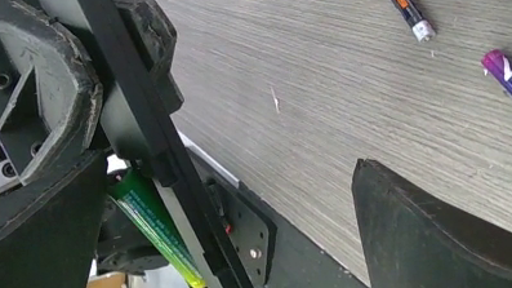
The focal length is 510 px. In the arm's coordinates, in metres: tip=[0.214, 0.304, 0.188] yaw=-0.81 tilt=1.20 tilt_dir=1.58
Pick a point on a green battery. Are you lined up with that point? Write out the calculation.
Green battery: pixel (134, 194)
Going straight down, the gripper lands at: (228, 165)
Offset right in the picture ≈ -0.007 m
Offset up in the picture ≈ -0.007 m
Picture right, in the arm's axes = (cos(yaw), sin(yaw)) = (cos(-0.81), sin(-0.81)) = (0.689, -0.724)
Picture up, in the arm's axes = (-sin(yaw), cos(yaw)) = (0.724, 0.689)
Move = offset right × picture right + offset up × picture up = -0.007 × (0.689, -0.724) + (-0.007) × (0.724, 0.689) = (-0.010, 0.000) m
Target = tip + move = (0.214, 0.304) + (-0.010, 0.000) = (0.204, 0.304) m
Distance to move = √((-0.010)² + 0.000²) = 0.010 m
Lined up (within 0.02 m)? 0.010 < 0.02, so yes
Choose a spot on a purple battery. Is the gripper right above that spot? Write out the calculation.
Purple battery: pixel (498, 65)
Going straight down, the gripper lands at: (228, 165)
Offset right in the picture ≈ -0.026 m (as if seen from straight overhead; perspective puts the point's pixel right of the landing spot)
Offset up in the picture ≈ 0.019 m
Picture right, in the arm's axes = (cos(yaw), sin(yaw)) = (cos(-0.81), sin(-0.81)) = (0.689, -0.724)
Picture up, in the arm's axes = (-sin(yaw), cos(yaw)) = (0.724, 0.689)
Move = offset right × picture right + offset up × picture up = -0.026 × (0.689, -0.724) + 0.019 × (0.724, 0.689) = (-0.004, 0.032) m
Target = tip + move = (0.214, 0.304) + (-0.004, 0.032) = (0.210, 0.336) m
Distance to move = √((-0.004)² + 0.032²) = 0.032 m
Lined up (within 0.02 m)? 0.032 ≥ 0.02, so no
